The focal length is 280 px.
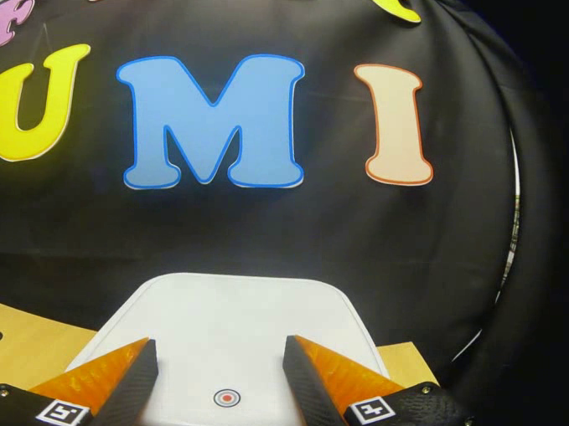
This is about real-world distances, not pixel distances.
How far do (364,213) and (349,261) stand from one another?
115 mm

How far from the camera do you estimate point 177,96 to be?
40.4 cm

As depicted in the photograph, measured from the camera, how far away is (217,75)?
0.415m

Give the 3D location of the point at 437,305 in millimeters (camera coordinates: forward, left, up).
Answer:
(584, -415, -251)

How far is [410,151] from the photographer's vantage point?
520 millimetres

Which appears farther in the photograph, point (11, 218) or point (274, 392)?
point (11, 218)

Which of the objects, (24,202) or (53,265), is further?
(53,265)

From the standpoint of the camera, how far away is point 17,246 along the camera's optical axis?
0.382 metres

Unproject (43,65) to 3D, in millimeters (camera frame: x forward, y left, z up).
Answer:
(311, 474, 392)

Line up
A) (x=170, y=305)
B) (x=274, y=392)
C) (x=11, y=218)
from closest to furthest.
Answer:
(x=274, y=392) < (x=170, y=305) < (x=11, y=218)

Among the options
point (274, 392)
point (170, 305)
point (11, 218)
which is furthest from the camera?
point (11, 218)

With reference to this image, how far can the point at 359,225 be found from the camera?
531mm

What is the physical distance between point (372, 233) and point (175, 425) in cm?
51.4

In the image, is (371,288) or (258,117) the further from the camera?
(371,288)

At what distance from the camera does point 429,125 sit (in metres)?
0.520

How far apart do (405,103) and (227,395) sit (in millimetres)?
623

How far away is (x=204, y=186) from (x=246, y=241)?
14.1 cm

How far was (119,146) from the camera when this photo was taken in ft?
1.339

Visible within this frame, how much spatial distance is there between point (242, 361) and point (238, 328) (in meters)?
0.041

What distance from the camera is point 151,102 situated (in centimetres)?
39.6

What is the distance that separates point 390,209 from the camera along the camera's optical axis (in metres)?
0.536

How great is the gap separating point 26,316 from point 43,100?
0.605 m

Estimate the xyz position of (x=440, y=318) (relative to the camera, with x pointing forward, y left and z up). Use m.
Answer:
(0.589, -0.443, -0.299)
